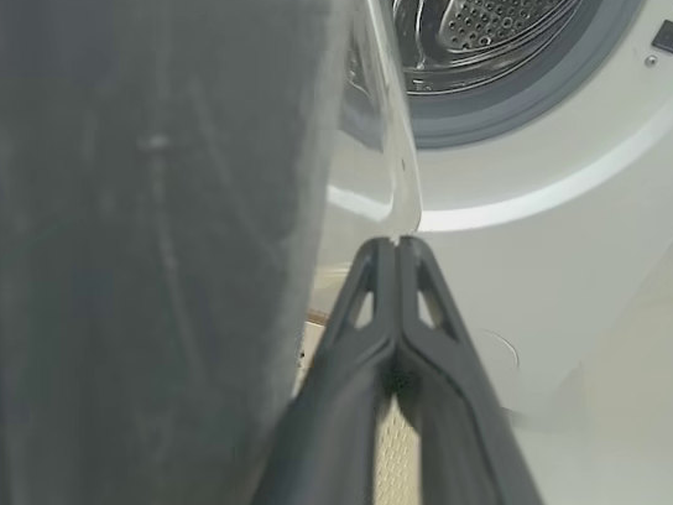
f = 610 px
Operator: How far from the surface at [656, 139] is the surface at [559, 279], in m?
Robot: Roughly 0.161 meters
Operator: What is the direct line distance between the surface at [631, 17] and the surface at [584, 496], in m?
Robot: Roughly 0.515 meters
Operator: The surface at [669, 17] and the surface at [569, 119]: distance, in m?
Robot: Roughly 0.105 meters
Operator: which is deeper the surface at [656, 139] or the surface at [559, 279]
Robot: The surface at [559, 279]
